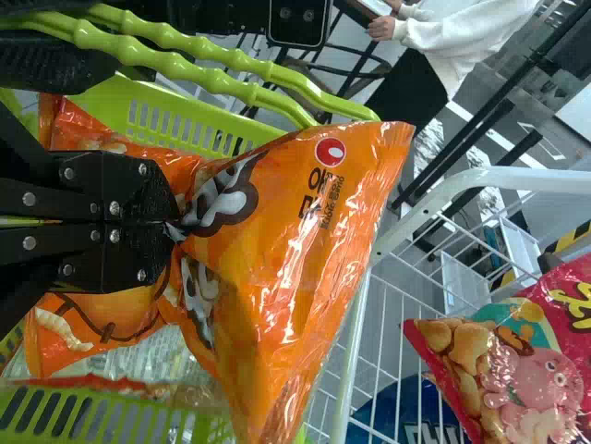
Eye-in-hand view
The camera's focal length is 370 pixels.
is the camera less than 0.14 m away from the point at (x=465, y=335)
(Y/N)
N
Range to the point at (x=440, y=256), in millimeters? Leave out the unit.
2415
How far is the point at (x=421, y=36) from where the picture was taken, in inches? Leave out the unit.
54.6
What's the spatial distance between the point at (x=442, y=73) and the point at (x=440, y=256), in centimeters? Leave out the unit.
129.8
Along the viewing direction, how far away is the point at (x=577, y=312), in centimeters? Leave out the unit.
33.0
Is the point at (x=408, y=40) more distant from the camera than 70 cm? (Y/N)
Y
